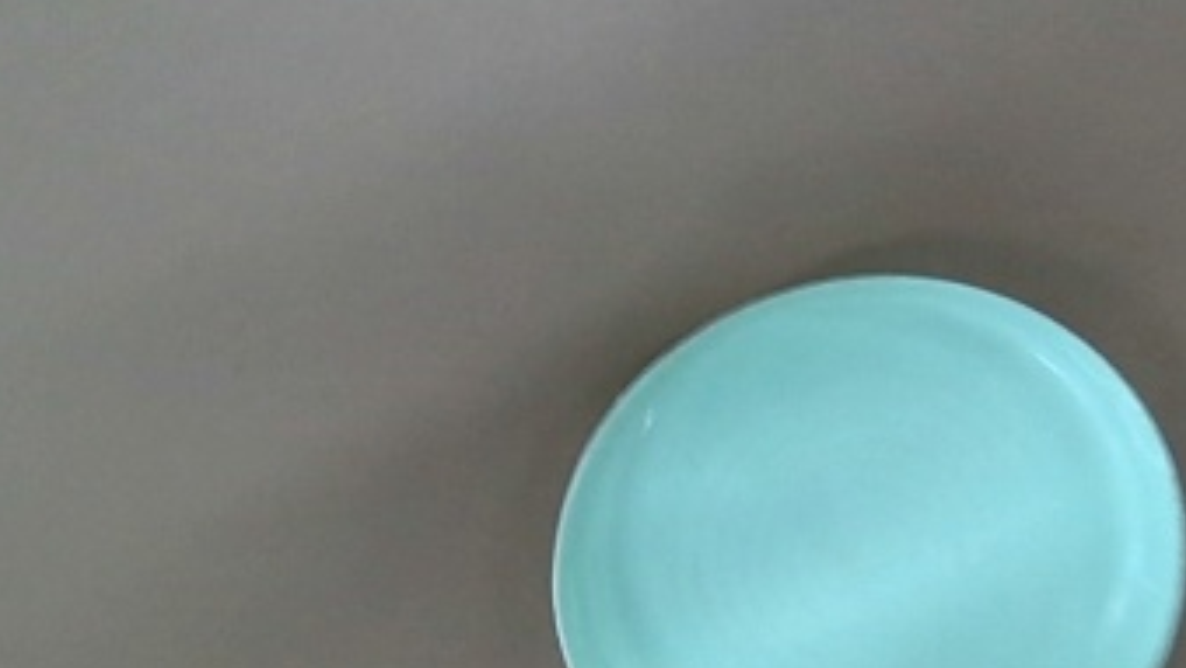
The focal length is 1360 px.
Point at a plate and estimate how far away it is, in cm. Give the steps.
Position in the image: (869, 547)
Opposite edges: (554, 566), (1184, 566)
Apparent size = 1184 - 554 = 630 px
True size: about 19.1 cm
Depth = focal length * true size / apparent size = 1360 * 19.1 / 630 = 41.2 cm
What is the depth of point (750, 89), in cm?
37.0
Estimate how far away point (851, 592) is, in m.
0.41
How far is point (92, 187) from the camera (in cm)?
36.6
